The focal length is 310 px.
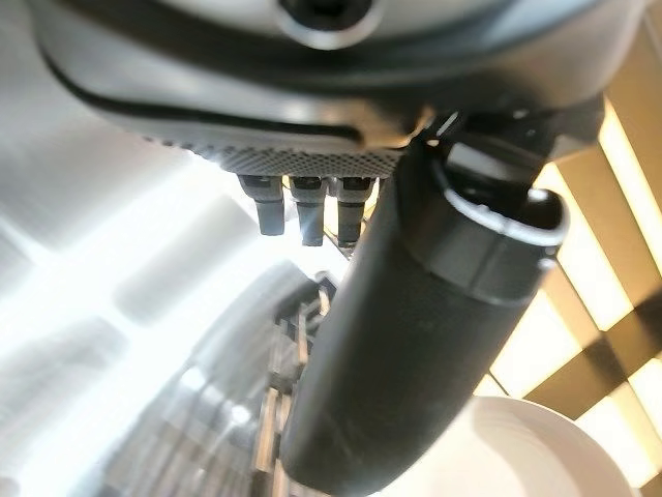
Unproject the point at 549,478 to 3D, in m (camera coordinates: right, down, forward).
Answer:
(0.168, 0.178, 0.256)

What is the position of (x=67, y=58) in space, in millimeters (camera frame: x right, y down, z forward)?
(-39, -29, 44)

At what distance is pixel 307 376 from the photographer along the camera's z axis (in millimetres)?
90

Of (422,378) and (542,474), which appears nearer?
(422,378)

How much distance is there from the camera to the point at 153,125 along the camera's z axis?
5.5cm

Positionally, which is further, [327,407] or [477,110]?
[327,407]

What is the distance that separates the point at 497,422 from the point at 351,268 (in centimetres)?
31.8

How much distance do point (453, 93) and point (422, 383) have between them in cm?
5.5

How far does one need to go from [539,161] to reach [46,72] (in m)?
0.467

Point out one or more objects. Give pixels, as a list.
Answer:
- plate (533, 455)

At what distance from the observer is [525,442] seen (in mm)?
285

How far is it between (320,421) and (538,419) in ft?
0.962

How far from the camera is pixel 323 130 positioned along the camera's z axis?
5.6 cm

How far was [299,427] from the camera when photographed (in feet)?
0.301

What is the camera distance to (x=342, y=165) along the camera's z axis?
0.253ft

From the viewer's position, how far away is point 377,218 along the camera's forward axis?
6.5 centimetres

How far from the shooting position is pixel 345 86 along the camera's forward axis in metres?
0.045

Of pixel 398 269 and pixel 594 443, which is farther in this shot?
pixel 594 443
